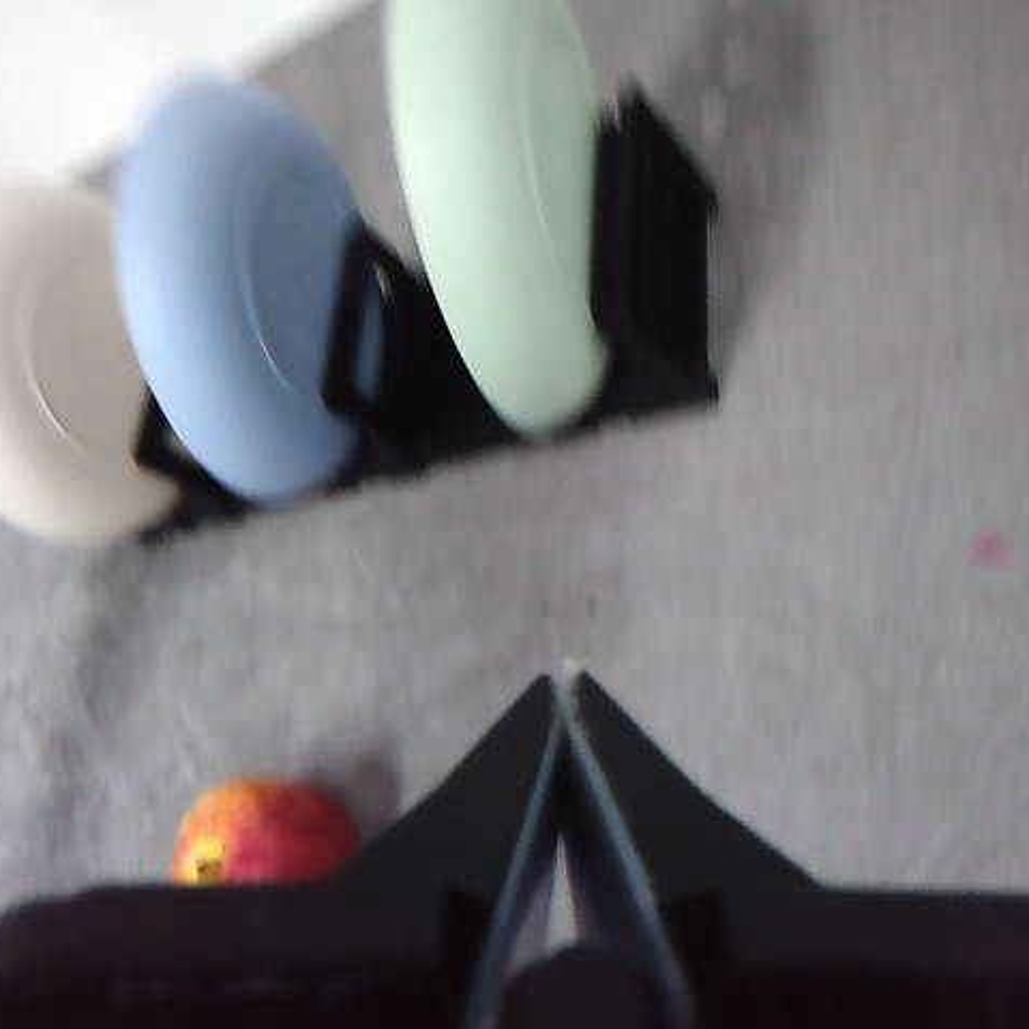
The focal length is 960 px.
- How long is the blue plate at pixel <239, 215>, measured along its longest visible side?
1. 27 centimetres
2. 17 centimetres
- 2
- So how far is the apple at pixel <254, 830> from the blue plate at pixel <239, 215>?
1. 95 centimetres
2. 49 centimetres
3. 25 centimetres
4. 183 centimetres
- 3
